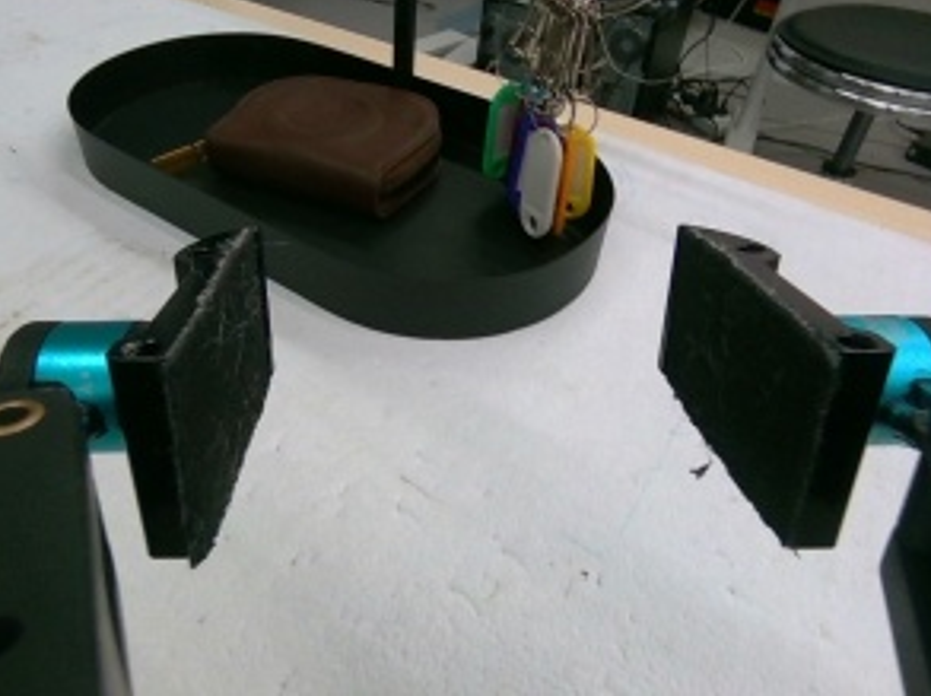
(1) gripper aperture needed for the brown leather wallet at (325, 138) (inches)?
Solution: 4.3 inches
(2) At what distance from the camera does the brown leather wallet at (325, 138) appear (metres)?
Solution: 0.332 metres
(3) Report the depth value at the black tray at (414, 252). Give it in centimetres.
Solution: 31.1 centimetres
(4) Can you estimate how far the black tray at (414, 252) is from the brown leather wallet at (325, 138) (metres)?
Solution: 0.074 metres
